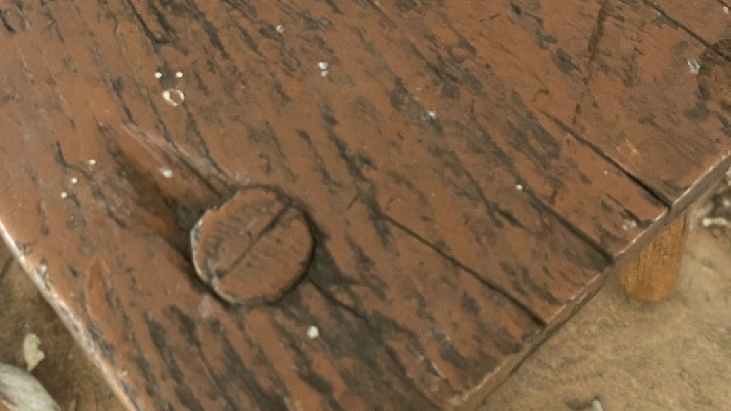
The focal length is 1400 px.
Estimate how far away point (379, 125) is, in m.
0.405
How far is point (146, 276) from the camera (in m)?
0.389
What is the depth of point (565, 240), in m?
0.391
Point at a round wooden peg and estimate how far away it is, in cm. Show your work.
Location: (252, 246)
Edge pixels: (199, 274), (305, 219)
Apparent size = sqrt((305 - 199)^2 + (274 - 219)^2) = 119 px
Real size ≈ 3.3 cm
Depth = focal length * real size / apparent size = 1400 * 3.3 / 119 = 38.8 cm
